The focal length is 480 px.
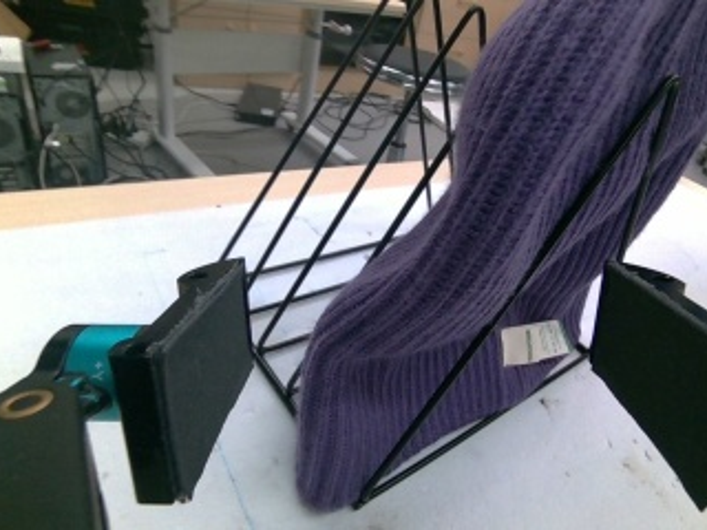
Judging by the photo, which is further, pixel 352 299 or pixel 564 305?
pixel 564 305

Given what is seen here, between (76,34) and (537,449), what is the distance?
2.773 metres

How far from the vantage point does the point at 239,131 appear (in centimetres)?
214.5

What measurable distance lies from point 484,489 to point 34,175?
146.3 centimetres

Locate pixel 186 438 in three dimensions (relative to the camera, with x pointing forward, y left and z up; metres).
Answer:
(0.075, 0.026, -0.027)

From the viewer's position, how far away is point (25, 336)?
0.250 metres

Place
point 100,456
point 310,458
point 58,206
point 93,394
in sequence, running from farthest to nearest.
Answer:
point 58,206, point 100,456, point 310,458, point 93,394

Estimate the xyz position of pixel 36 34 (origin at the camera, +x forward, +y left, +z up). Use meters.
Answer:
(2.275, 1.465, 1.069)

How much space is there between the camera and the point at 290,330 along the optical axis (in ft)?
0.930

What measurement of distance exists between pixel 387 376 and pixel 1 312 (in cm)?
21.0

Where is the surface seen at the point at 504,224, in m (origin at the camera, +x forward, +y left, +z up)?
(0.120, -0.038, 0.010)

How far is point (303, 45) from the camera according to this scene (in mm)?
1917

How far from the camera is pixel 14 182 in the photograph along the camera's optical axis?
1.297 metres

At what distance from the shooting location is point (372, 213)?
0.410 meters

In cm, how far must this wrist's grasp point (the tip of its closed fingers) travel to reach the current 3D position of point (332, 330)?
5.5

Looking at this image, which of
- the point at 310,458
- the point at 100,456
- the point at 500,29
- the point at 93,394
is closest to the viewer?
the point at 93,394

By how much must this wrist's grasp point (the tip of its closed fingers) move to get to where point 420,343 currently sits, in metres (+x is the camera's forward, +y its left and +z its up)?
(0.043, -0.007, -0.018)

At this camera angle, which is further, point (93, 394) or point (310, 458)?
point (310, 458)

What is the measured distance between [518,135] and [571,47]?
2.2 cm

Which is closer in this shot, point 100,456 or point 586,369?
point 100,456

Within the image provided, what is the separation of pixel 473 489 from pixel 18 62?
60.29 inches

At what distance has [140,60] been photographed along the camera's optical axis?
2.469 metres

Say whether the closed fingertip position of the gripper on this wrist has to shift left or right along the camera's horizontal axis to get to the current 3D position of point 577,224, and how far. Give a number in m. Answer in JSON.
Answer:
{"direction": "right", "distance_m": 0.070}

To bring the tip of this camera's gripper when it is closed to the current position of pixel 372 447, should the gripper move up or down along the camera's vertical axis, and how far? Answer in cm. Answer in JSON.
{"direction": "down", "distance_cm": 6.9}

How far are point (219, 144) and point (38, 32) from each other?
3.635 ft

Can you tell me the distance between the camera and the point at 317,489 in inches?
7.54

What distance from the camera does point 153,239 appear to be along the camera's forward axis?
13.07 inches
